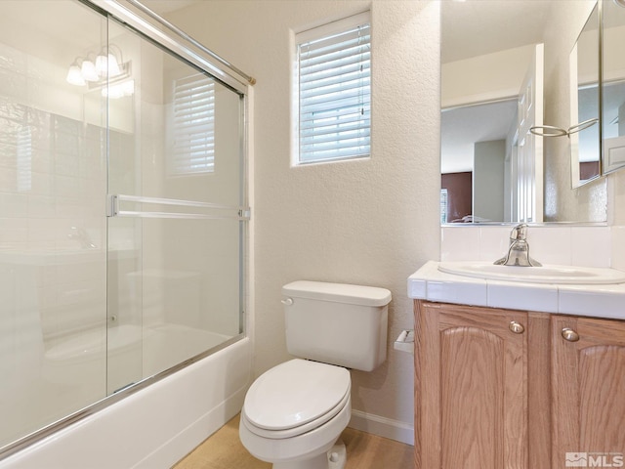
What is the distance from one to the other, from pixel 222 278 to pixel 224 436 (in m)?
0.82

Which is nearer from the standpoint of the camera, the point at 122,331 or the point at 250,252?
the point at 122,331

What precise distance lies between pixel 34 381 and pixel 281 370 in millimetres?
1115

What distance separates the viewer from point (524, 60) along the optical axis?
1.38 metres

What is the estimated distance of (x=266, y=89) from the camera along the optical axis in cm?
189

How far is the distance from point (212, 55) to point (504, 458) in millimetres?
2032

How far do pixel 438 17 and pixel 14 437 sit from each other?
2.31 meters

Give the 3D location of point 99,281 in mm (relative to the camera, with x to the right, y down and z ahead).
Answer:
(-1108, 246, 1664)

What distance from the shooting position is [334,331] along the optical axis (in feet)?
4.86

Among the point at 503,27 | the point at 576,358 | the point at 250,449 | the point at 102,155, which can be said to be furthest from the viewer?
the point at 102,155

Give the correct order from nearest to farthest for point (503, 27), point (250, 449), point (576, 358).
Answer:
1. point (576, 358)
2. point (250, 449)
3. point (503, 27)

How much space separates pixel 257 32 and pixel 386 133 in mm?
1029

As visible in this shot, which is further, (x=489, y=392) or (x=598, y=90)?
(x=598, y=90)

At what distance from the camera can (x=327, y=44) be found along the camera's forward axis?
1.82 metres

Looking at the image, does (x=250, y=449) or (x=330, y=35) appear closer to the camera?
(x=250, y=449)

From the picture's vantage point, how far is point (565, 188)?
1.33 metres

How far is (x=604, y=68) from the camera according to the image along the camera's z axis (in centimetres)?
119

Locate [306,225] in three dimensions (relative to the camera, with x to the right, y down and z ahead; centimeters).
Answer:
(-4, -5, 178)

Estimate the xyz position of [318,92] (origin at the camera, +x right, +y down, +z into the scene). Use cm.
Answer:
(4, -82, 185)

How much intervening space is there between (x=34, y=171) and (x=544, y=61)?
2.36 meters

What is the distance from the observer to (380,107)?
1598 mm

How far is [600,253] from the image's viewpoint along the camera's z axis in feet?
4.08

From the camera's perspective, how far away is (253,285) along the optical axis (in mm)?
1935
